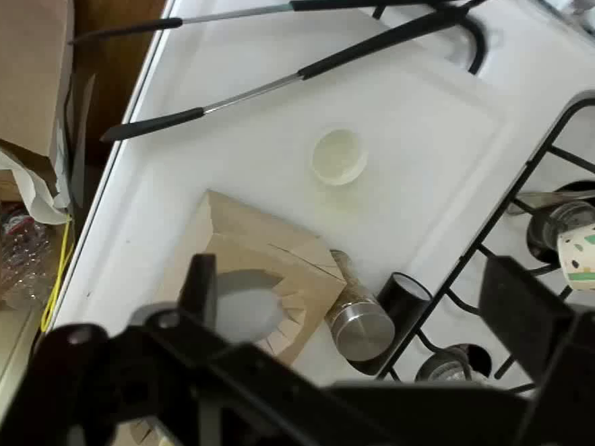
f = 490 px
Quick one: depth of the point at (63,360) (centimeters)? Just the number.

9.6

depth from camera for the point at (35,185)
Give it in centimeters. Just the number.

47.3

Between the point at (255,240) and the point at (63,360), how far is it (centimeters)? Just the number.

24.7

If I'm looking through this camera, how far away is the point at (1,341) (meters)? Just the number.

0.624

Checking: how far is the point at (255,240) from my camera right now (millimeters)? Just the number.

342

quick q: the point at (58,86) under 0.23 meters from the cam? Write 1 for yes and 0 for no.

0

